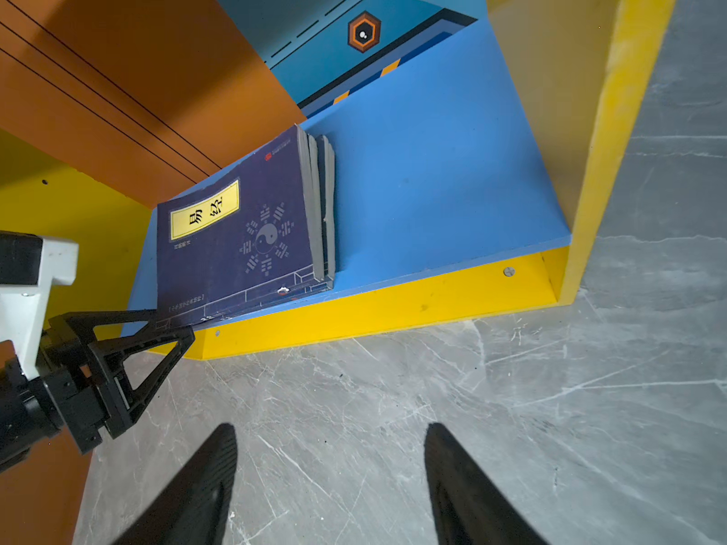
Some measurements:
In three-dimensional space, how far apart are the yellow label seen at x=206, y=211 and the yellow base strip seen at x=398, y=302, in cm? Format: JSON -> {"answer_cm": 22.8}
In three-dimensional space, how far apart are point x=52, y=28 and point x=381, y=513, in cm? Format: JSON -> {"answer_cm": 65.5}
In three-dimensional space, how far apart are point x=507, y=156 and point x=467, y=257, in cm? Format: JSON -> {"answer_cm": 7.2}
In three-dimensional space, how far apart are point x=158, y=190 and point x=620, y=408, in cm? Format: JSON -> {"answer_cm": 76.1}
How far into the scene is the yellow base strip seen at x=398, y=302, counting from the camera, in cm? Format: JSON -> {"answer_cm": 36.3}
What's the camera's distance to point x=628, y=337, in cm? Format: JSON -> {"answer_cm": 28.0}
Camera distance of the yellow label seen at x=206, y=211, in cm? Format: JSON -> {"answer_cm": 28.6}
